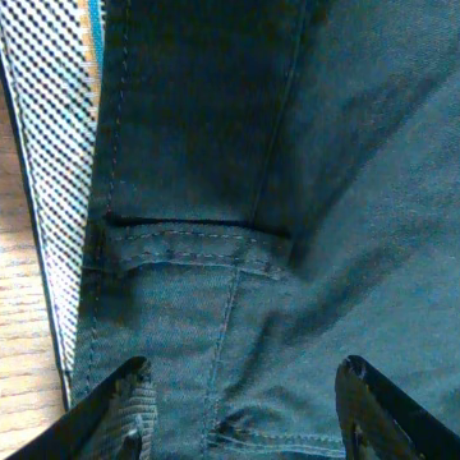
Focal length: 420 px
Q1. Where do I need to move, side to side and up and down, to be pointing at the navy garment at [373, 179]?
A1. 3.8cm right and 3.2cm up

